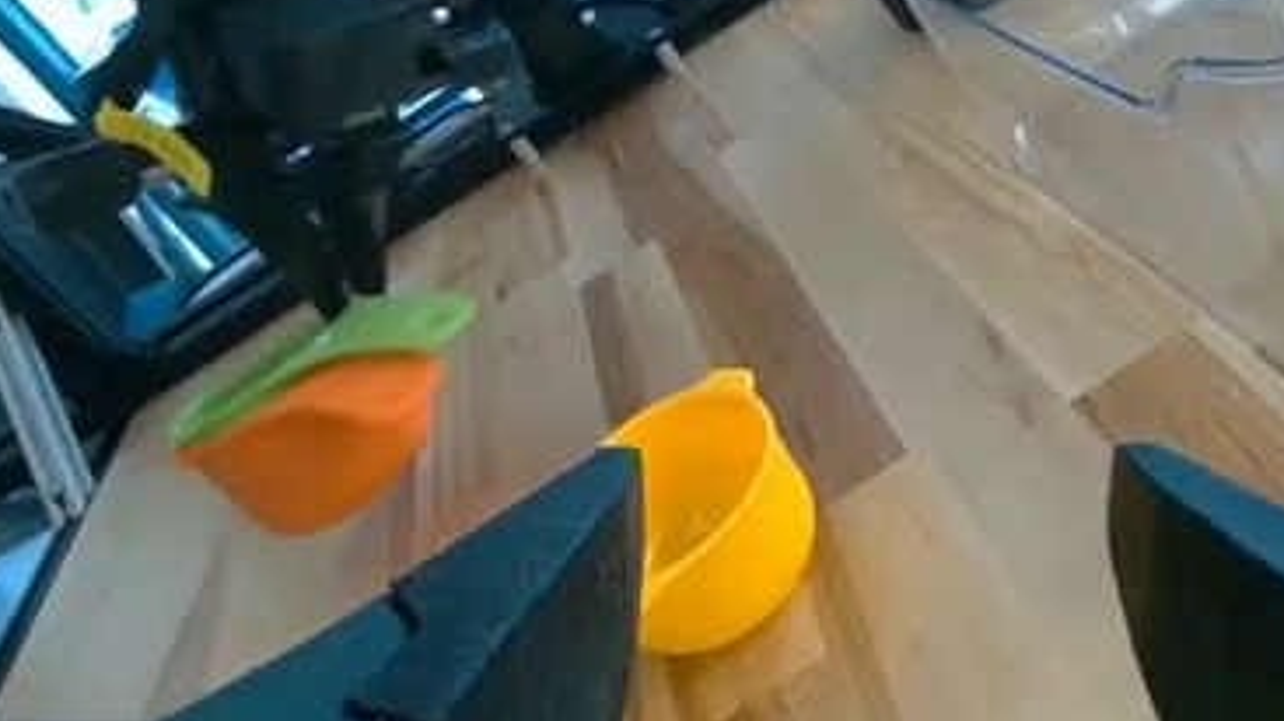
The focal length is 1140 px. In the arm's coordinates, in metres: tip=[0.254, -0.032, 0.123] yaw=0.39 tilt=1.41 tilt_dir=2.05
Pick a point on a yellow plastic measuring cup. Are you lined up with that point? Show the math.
Yellow plastic measuring cup: at (687, 439)
Where the gripper would land if lowered vertically: below the image
Offset right in the image ≈ -0.100 m
Offset up in the image ≈ 0.183 m
Image right, in the arm's axes = (cos(yaw), sin(yaw)) = (cos(0.39), sin(0.39)) = (0.925, 0.380)
Image up, in the arm's axes = (-sin(yaw), cos(yaw)) = (-0.380, 0.925)
Move = offset right × image right + offset up × image up = -0.100 × (0.925, 0.380) + 0.183 × (-0.380, 0.925) = (-0.162, 0.131) m
New position = tip + move = (0.254, -0.032) + (-0.162, 0.131) = (0.092, 0.099) m
Length of the move = √((-0.162)² + 0.131²) = 0.208 m
Lined up (within 0.02 m)? 0.208 ≥ 0.02, so no
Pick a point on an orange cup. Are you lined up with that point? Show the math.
Orange cup: at (309, 456)
Where the gripper would land if lowered vertically: below the image
Offset right in the image ≈ -0.237 m
Offset up in the image ≈ 0.222 m
Image right, in the arm's axes = (cos(yaw), sin(yaw)) = (cos(0.39), sin(0.39)) = (0.925, 0.380)
Image up, in the arm's axes = (-sin(yaw), cos(yaw)) = (-0.380, 0.925)
Move = offset right × image right + offset up × image up = -0.237 × (0.925, 0.380) + 0.222 × (-0.380, 0.925) = (-0.304, 0.115) m
New position = tip + move = (0.254, -0.032) + (-0.304, 0.115) = (-0.050, 0.083) m
Length of the move = √((-0.304)² + 0.115²) = 0.325 m
Lined up (within 0.02 m)? 0.325 ≥ 0.02, so no
